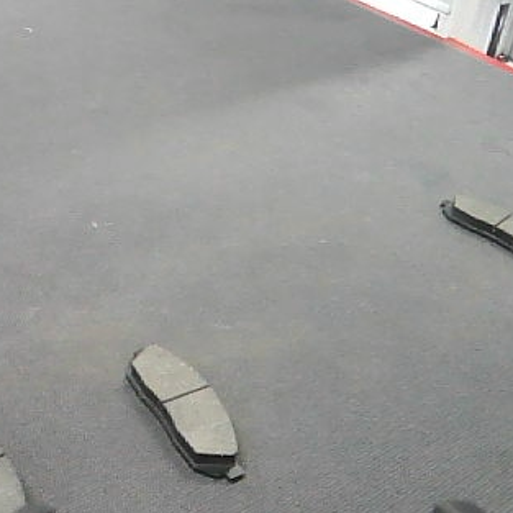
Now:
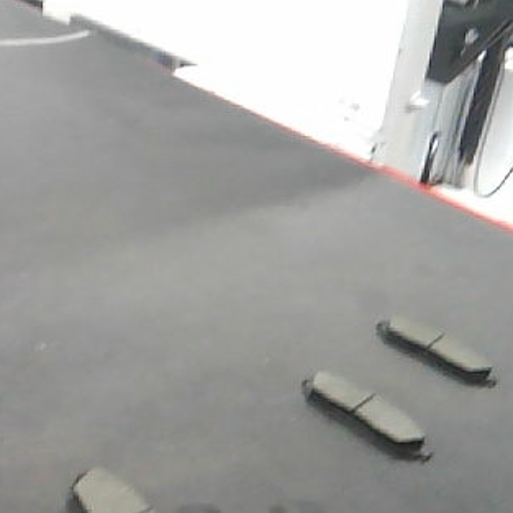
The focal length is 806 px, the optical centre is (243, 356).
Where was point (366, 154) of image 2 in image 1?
[429, 26]
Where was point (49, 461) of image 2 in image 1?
[107, 338]
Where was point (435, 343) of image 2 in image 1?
[501, 223]
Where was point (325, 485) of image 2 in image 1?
[385, 365]
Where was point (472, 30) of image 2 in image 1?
out of view
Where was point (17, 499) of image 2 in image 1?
[76, 373]
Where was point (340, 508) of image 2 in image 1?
[400, 388]
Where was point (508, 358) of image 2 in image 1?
out of view
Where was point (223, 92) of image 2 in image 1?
out of view
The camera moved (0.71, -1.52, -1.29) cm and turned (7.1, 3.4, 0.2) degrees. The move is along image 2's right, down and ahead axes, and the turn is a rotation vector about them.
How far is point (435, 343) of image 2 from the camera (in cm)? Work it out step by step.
In image 1: (501, 223)
Lens distortion: small
Without the rotation = (501, 223) rotated by (-7.1, -3.4, -0.2) degrees = (446, 325)
Disparity in y = 325 - 343 = -18 px
Pixels from centre = 325 - 356 = -31 px
Depth = (focal length * move down - pixels from centre * move ahead) / disparity = (806 * (-1.52) - (-31) * (-1.29)) / (-18) = (-1225.12 - 39.99) / (-18) = -1265.11 / (-18) = 70.3 cm
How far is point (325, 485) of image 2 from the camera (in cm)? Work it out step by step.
In image 1: (385, 365)
Lens distortion: small
Without the rotation = (385, 365) rotated by (-7.1, -3.4, -0.2) degrees = (337, 465)
Disparity in y = 465 - 485 = -20 px
Pixels from centre = 465 - 356 = 109 px
Depth = (focal length * move down - pixels from centre * move ahead) / disparity = (806 * (-1.52) - 109 * (-1.29)) / (-20) = (-1225.12 - (-140.61)) / (-20) = -1084.51 / (-20) = 54.2 cm
